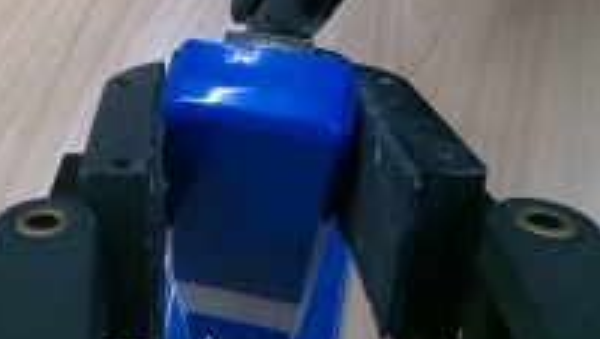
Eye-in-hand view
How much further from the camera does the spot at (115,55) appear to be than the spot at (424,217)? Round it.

7 inches

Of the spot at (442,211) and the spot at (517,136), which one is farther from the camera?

the spot at (517,136)

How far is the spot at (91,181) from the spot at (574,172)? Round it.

8 inches

